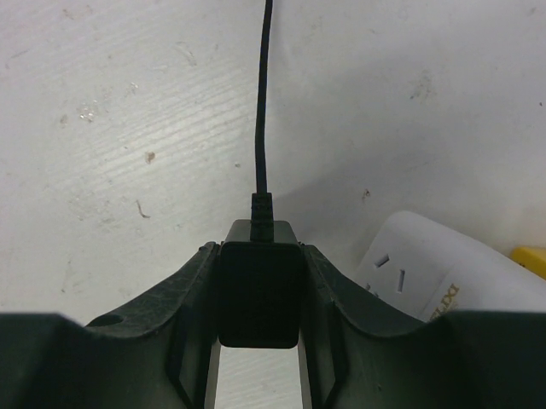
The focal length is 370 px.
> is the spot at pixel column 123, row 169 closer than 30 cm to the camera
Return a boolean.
True
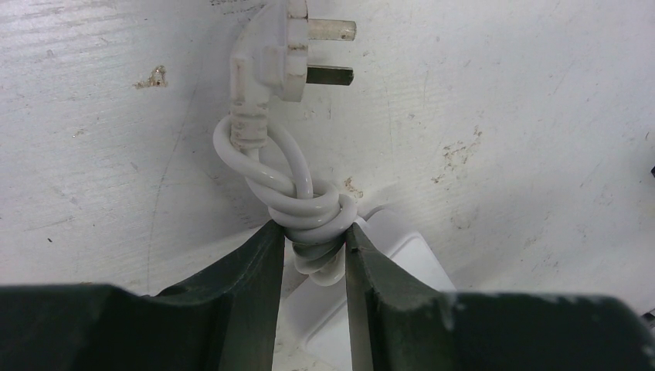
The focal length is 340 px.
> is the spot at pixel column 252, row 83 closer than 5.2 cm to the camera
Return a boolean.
False
